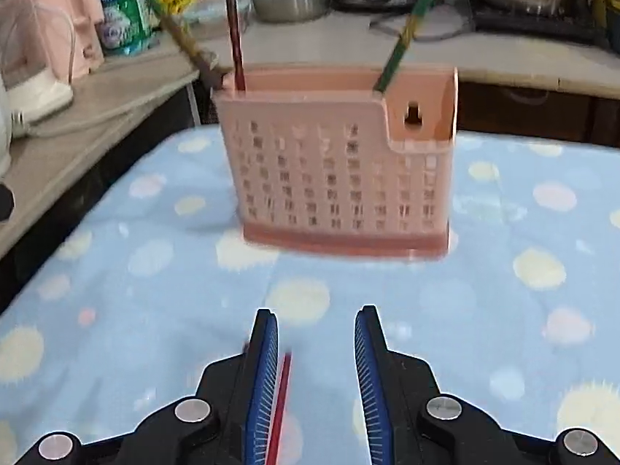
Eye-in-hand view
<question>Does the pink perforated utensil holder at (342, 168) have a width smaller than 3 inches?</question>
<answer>no</answer>
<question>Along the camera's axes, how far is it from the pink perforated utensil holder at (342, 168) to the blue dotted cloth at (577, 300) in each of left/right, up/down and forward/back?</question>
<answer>7.4 inches right, 4.1 inches down, 1.1 inches back</answer>
